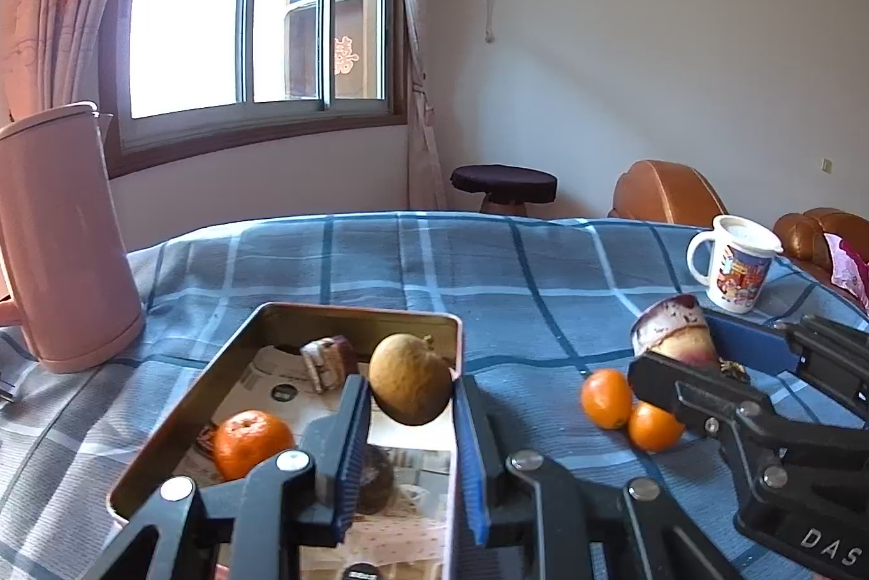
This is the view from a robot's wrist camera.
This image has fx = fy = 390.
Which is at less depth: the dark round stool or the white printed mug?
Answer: the white printed mug
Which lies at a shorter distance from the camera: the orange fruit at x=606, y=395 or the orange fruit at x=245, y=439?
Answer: the orange fruit at x=245, y=439
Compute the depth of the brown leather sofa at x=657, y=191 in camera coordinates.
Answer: 47.4 in
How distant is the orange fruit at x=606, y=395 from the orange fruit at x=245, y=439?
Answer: 8.3 in
